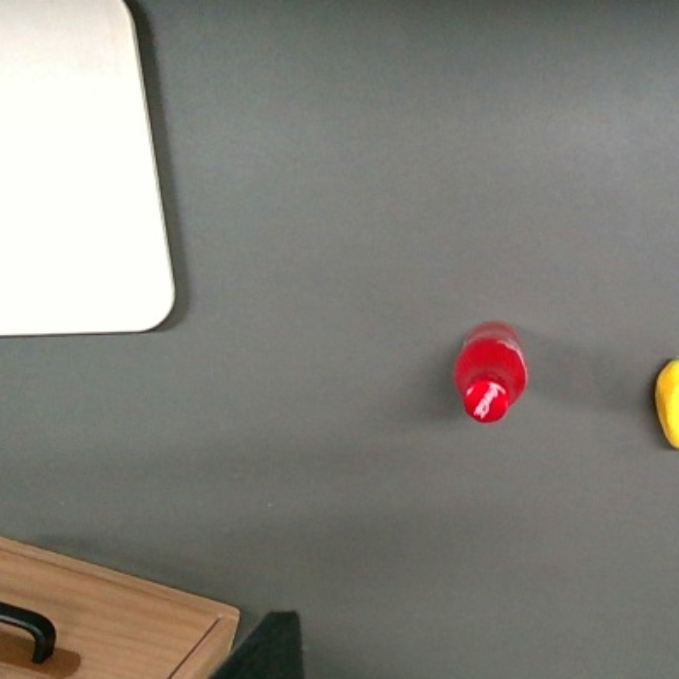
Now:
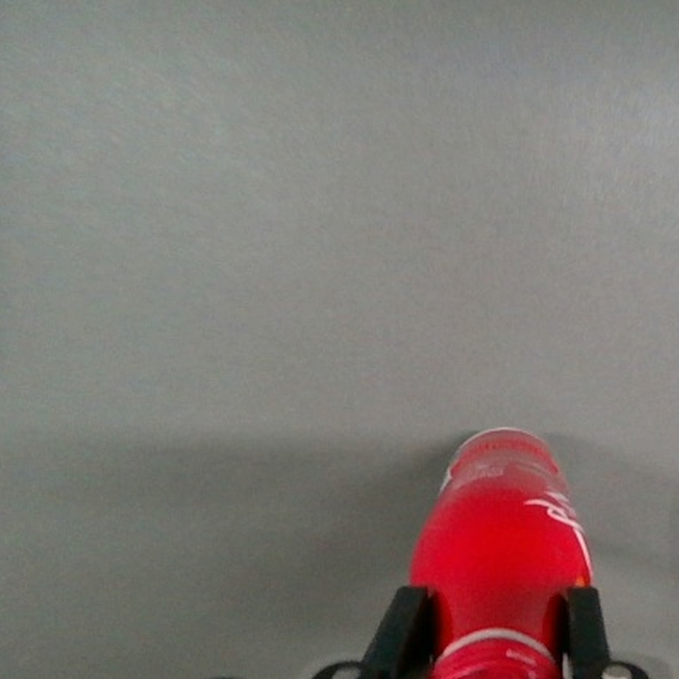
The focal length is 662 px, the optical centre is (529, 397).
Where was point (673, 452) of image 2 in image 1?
[590, 327]
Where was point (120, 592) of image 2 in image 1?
[285, 433]
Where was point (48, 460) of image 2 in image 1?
[239, 360]
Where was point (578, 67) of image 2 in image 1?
[516, 111]
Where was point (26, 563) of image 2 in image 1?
[231, 420]
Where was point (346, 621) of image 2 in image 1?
[413, 440]
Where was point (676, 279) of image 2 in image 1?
[583, 227]
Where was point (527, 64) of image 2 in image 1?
[487, 112]
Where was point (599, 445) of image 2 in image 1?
[548, 326]
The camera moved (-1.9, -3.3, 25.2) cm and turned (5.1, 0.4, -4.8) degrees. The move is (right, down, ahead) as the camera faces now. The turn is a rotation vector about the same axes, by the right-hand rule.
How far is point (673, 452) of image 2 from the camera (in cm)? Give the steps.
In image 1: (590, 327)
Lens distortion: small
With the camera's turn undone = (590, 327) rotated by (-5.1, -0.4, 4.8) degrees = (588, 391)
Disparity in x = 588 - 673 = -85 px
Pixels from centre = 588 - 529 = 59 px
Depth = (focal length * move right - pixels from centre * move ahead) / disparity = (662 * (-1.9) - 59 * 25.2) / (-85) = (-1257.8 - 1486.8) / (-85) = -2744.6 / (-85) = 32.3 cm
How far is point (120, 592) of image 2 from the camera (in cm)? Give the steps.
In image 1: (285, 433)
Lens distortion: small
With the camera's turn undone = (285, 433) rotated by (-5.1, -0.4, 4.8) degrees = (273, 472)
Disparity in x = 273 - 120 = 153 px
Pixels from centre = 273 - 529 = -256 px
Depth = (focal length * move right - pixels from centre * move ahead) / disparity = (662 * (-1.9) - (-256) * 25.2) / 153 = (-1257.8 - (-6451.2)) / 153 = 5193.4 / 153 = 33.9 cm
